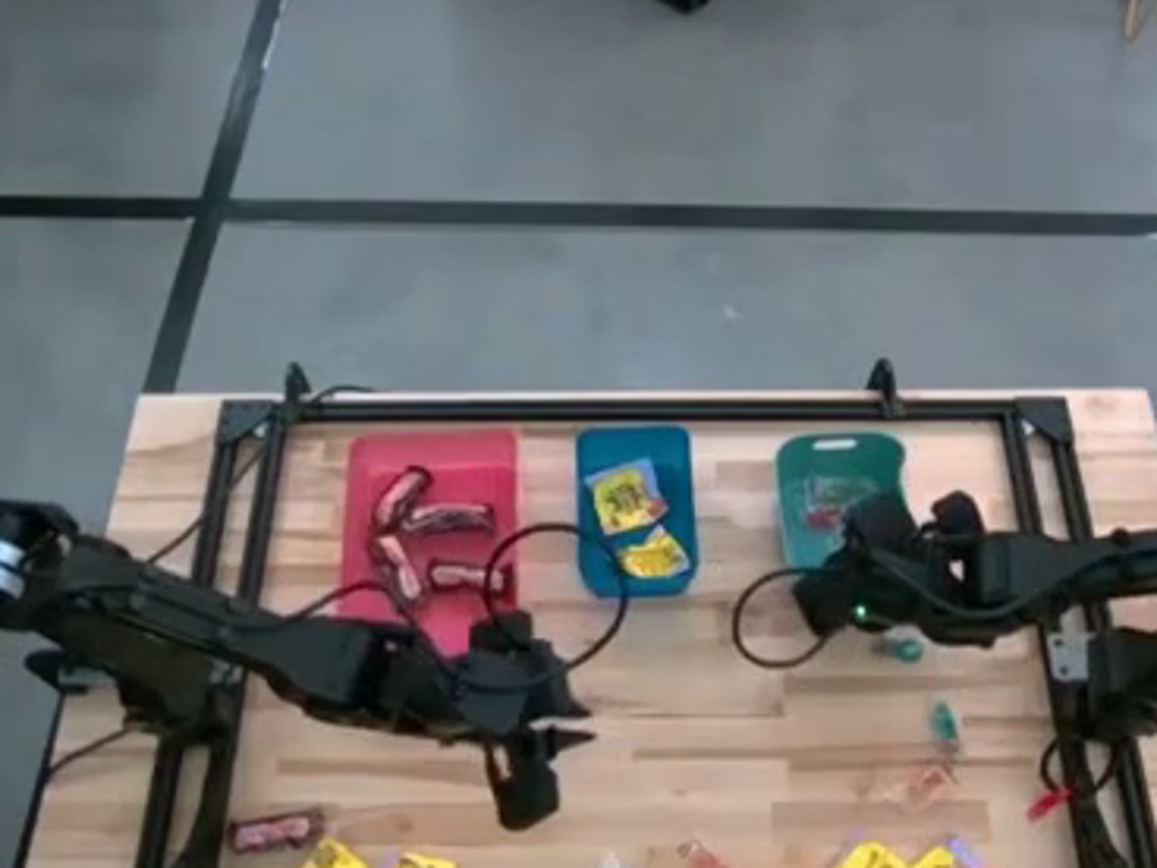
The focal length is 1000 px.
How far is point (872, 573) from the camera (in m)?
0.79
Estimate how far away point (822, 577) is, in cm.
91.7
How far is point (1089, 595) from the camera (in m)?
0.75
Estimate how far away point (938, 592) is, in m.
0.80
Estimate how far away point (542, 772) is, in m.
0.82
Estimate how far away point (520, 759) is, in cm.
84.4
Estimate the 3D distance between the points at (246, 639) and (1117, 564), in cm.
63.1
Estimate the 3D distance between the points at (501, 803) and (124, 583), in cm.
33.9
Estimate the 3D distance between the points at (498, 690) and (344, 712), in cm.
11.5
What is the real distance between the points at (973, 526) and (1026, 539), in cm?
16.1
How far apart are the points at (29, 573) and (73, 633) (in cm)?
8.1
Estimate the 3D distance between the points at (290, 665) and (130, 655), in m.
0.21
